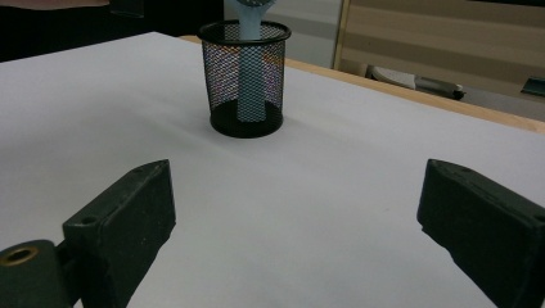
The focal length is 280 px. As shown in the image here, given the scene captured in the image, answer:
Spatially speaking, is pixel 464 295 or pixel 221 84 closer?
pixel 464 295

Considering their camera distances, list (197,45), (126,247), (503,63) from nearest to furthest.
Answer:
(126,247)
(197,45)
(503,63)

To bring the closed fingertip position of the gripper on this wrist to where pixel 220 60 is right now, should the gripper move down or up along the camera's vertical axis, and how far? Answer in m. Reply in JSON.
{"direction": "up", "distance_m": 0.091}

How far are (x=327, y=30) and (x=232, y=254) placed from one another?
145.6 cm

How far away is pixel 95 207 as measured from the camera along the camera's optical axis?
0.064 meters

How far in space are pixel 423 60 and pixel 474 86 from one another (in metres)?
0.241

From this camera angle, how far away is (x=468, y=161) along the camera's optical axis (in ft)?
0.894

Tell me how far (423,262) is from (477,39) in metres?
1.301

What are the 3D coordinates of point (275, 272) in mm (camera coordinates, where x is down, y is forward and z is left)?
(74, 172, -2)

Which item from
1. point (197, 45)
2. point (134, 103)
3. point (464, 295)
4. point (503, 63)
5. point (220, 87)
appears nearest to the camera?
point (464, 295)

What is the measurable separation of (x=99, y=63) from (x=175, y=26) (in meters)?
1.015

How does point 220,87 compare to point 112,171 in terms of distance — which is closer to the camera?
point 112,171

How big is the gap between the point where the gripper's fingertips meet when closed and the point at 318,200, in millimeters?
118

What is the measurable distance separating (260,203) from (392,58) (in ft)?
4.499

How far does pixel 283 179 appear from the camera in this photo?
0.243 m

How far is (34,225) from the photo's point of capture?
194 millimetres

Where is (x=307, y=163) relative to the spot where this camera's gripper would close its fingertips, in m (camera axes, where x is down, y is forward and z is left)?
(0.003, 0.149, -0.025)

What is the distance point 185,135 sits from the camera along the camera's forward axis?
0.960 ft

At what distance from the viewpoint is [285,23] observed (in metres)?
1.533

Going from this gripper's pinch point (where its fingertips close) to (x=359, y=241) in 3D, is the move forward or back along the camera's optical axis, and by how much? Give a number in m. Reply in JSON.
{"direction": "forward", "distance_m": 0.080}

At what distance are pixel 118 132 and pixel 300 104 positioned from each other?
213 millimetres

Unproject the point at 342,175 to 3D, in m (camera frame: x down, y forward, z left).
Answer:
(0.019, 0.249, -0.063)

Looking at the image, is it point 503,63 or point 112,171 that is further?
point 503,63

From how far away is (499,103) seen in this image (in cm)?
170.4

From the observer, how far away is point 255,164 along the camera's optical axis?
257 mm

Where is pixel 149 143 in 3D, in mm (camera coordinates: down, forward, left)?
(-11, 279, 122)

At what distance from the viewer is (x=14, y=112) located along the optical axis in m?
0.318
